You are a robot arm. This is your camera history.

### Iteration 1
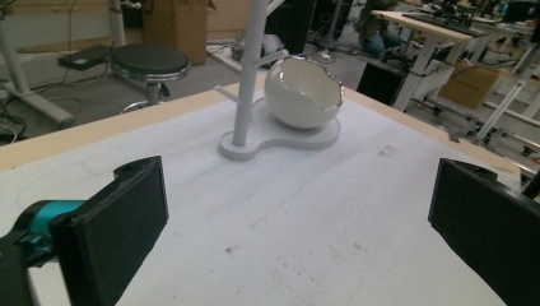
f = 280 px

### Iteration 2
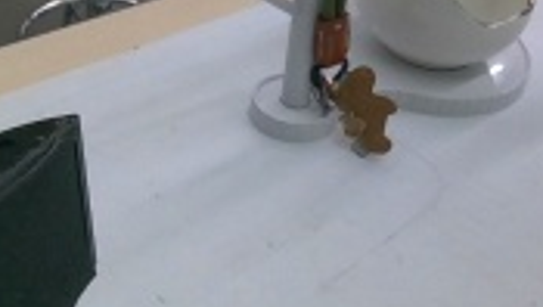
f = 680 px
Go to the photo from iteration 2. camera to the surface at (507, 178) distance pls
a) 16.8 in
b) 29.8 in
a) 16.8 in
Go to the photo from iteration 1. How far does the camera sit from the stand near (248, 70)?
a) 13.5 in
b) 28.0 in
a) 13.5 in
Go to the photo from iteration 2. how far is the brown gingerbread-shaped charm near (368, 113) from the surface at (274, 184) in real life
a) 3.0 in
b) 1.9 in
a) 3.0 in
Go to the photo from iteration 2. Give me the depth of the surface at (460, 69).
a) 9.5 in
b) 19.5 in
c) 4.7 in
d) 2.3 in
b) 19.5 in
